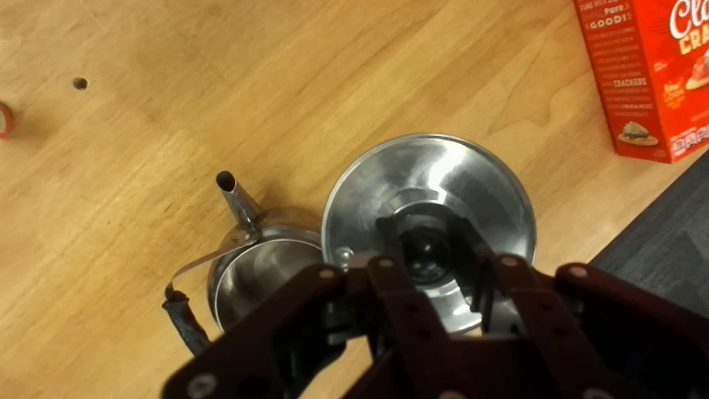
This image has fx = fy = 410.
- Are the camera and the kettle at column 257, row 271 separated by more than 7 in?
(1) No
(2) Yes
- 2
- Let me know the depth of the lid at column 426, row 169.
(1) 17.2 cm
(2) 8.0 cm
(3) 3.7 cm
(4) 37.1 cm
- 1
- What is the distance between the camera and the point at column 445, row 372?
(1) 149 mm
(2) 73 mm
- 2
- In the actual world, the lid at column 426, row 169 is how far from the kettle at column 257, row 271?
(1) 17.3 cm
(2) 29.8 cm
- 1
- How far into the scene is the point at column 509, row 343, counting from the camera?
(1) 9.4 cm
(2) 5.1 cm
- 1
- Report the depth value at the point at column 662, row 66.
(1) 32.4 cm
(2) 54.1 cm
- 1
